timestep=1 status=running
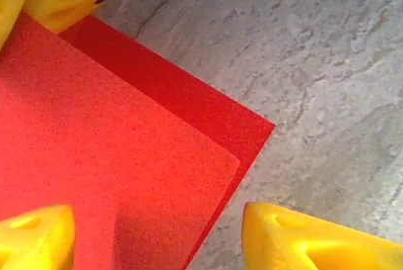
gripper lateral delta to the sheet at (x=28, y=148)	3.6 centimetres left
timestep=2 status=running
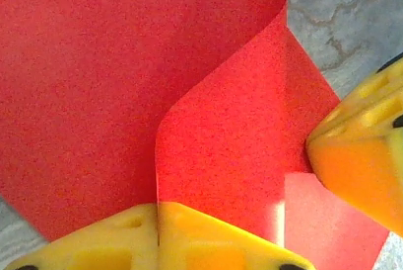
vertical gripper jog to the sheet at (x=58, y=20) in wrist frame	4.3 centimetres up
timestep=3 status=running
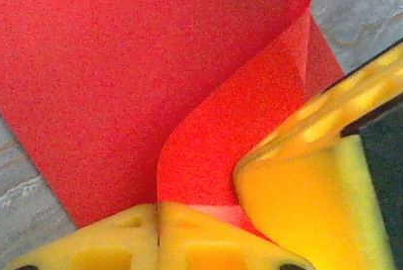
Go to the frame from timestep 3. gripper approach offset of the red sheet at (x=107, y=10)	2.7 centimetres
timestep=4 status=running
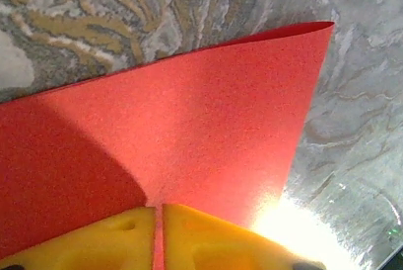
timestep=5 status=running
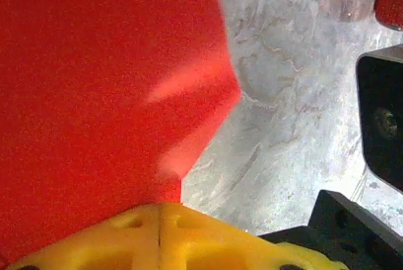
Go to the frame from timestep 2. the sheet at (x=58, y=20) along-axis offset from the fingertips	2.6 centimetres
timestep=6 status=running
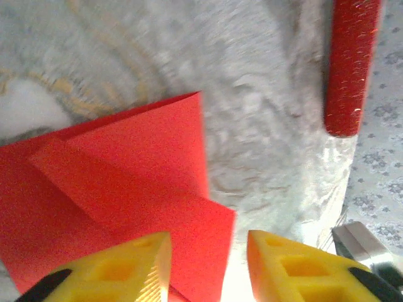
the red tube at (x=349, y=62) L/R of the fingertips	right
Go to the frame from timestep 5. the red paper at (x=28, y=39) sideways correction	1.8 centimetres left
